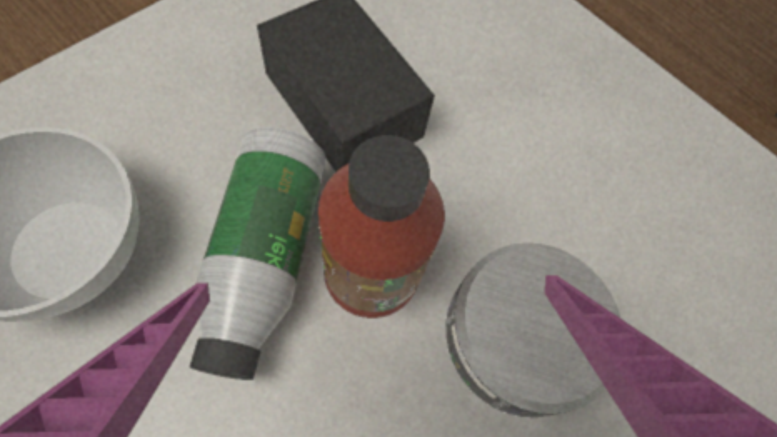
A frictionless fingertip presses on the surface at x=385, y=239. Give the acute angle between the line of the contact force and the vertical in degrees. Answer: Approximately 59 degrees.
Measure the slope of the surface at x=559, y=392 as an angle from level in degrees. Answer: Approximately 0 degrees.
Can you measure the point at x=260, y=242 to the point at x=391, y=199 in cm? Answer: Approximately 9.0 centimetres.
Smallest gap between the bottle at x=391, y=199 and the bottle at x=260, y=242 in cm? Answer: Approximately 1.0 centimetres.
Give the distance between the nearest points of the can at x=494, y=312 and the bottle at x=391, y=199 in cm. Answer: Approximately 2.0 centimetres.
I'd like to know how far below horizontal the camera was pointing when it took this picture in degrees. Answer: Approximately 65 degrees.
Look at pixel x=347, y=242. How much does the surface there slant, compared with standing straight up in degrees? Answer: Approximately 31 degrees.
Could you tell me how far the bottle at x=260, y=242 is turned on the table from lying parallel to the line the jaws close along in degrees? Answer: Approximately 80 degrees.
